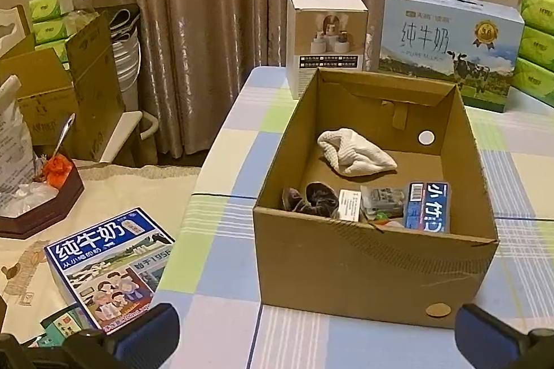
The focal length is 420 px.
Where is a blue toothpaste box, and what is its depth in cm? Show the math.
Location: (427, 207)
Opposite edges: (404, 206), (448, 207)
Size in the image = sqrt((448 - 404)^2 + (207 - 206)^2) = 44 px
Real size ≈ 5.3 cm
Distance = focal length * real size / size in the image = 420 * 5.3 / 44 = 50.6 cm
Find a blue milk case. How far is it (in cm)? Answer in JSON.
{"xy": [448, 53], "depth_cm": 75.6}
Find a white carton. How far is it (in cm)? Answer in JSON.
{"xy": [327, 42], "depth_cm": 72.4}
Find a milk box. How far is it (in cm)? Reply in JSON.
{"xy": [110, 267], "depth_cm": 66.9}
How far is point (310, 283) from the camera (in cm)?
39.8
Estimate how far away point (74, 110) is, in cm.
103.6
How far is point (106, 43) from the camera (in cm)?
124.0
